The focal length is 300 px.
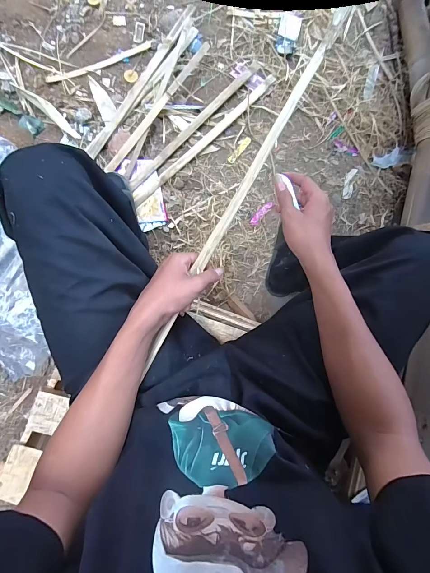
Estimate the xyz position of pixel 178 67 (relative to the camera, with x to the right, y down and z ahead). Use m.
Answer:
(-0.101, -0.603, 0.819)

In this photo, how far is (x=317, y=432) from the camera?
0.379 meters

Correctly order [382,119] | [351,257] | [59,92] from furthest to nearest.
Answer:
[382,119]
[59,92]
[351,257]

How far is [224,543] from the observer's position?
22.1 cm

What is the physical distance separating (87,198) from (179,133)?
0.578 meters

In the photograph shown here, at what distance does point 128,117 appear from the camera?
0.819m

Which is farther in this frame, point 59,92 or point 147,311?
point 59,92

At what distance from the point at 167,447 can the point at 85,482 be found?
0.297ft

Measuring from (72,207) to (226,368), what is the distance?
0.280 meters

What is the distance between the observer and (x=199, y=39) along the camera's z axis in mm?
838

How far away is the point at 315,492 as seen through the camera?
291mm

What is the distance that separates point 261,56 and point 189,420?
981mm

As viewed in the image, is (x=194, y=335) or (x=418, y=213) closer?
(x=194, y=335)

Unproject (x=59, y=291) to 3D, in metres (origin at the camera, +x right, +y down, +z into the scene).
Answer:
(-0.177, 0.006, 0.340)

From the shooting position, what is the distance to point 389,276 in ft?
1.293

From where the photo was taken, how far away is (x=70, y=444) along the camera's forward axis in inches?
12.42

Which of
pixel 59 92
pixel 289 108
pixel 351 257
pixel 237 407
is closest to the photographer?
pixel 237 407

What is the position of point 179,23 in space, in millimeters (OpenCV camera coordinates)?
(-99, -725, 820)

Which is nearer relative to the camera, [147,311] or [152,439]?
[152,439]

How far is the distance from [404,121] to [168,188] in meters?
0.729

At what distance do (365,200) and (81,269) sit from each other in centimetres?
85.4

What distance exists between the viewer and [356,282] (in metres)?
0.424

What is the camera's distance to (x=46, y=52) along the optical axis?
79.6 centimetres
